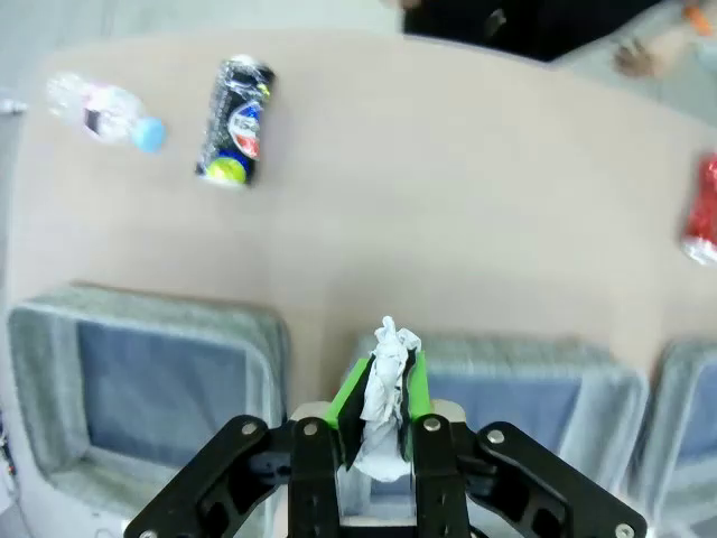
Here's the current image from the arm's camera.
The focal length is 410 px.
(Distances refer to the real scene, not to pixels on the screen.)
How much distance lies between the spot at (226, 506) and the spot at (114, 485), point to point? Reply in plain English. The distance from the spot at (226, 506) to the spot at (114, 485) is 15.9 inches.
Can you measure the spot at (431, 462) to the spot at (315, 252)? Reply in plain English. Measured point to point, the spot at (431, 462) and the spot at (315, 252) are 11.3 inches apart.
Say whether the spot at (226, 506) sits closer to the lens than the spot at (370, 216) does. Yes
